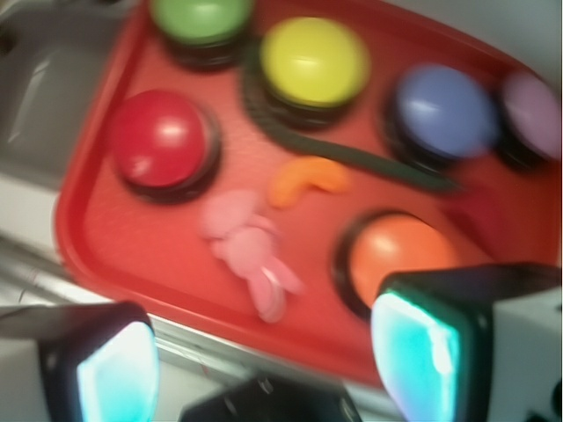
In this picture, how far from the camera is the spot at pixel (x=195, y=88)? About 23cm.
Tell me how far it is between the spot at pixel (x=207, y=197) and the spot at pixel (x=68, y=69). About 19cm.
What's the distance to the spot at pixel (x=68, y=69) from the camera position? About 25cm.
